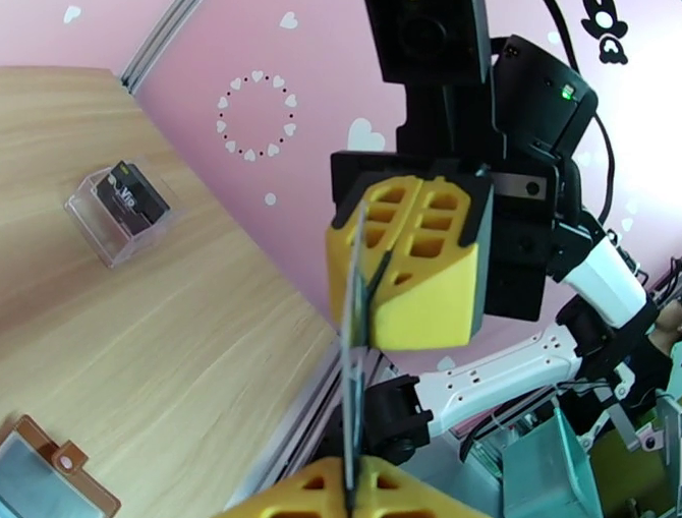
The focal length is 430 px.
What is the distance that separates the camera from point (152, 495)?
11.82 inches

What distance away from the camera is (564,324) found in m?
0.449

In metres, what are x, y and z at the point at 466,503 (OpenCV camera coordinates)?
(0.218, 0.423, 0.628)

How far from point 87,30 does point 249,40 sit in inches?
12.54

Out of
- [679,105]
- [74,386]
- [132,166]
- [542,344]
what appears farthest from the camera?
[679,105]

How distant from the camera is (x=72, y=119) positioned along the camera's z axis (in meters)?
0.534

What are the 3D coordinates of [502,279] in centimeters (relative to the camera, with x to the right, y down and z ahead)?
(7.0, 0.9, 17.7)

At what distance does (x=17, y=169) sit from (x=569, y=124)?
1.829 feet

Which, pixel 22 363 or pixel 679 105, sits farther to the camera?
pixel 679 105

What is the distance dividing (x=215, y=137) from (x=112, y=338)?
1.637ft

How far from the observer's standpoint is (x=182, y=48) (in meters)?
0.745

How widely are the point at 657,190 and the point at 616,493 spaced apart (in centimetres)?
261.2

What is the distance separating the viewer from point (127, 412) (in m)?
0.342

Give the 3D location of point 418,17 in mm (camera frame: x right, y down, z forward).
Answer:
(27, -85, 132)

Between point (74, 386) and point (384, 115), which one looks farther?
point (384, 115)

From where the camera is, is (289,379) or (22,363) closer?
(22,363)

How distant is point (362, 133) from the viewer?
71.1 centimetres

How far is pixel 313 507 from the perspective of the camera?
0.224ft

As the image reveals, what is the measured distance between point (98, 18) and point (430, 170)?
2.419 feet

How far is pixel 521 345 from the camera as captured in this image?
453 mm

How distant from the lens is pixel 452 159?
178mm

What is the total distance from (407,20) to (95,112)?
65.2 cm

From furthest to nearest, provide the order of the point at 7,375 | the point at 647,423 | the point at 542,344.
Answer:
the point at 647,423
the point at 542,344
the point at 7,375
